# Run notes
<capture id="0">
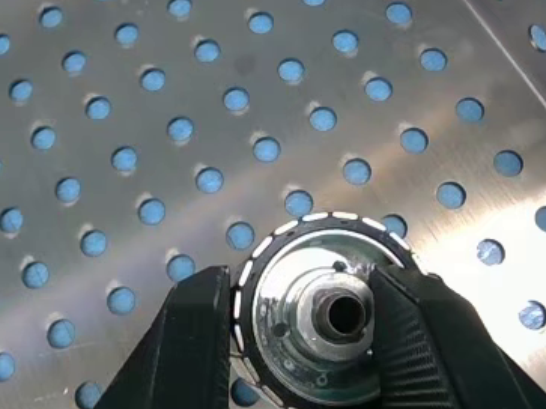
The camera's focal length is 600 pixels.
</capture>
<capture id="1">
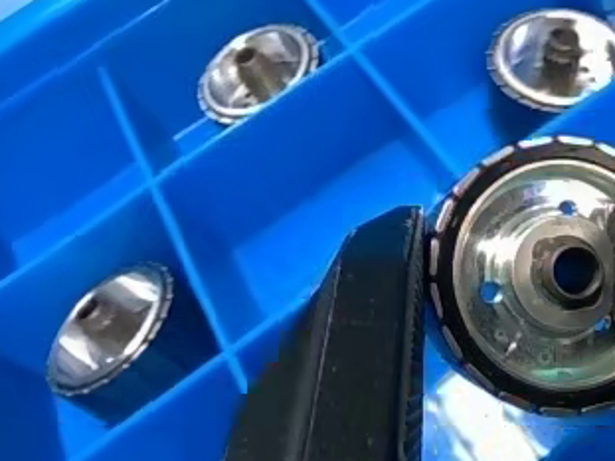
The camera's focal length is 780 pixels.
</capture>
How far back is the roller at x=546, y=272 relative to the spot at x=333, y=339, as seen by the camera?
The extra depth of the roller at x=546, y=272 over the spot at x=333, y=339 is 2.5 centimetres.

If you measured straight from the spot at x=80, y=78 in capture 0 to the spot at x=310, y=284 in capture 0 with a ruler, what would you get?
Taking depth into account, the spot at x=80, y=78 in capture 0 and the spot at x=310, y=284 in capture 0 are 10.3 centimetres apart.

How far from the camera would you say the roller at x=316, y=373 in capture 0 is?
The distance from the camera to the roller at x=316, y=373 in capture 0 is 9.4 centimetres.

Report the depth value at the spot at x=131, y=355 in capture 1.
The camera depth at the spot at x=131, y=355 in capture 1 is 16.3 centimetres.

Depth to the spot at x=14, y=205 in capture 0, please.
The spot at x=14, y=205 in capture 0 sits 15.5 centimetres from the camera.

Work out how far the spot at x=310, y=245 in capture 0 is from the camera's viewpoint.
Looking through the camera, the spot at x=310, y=245 in capture 0 is about 10.2 centimetres away.

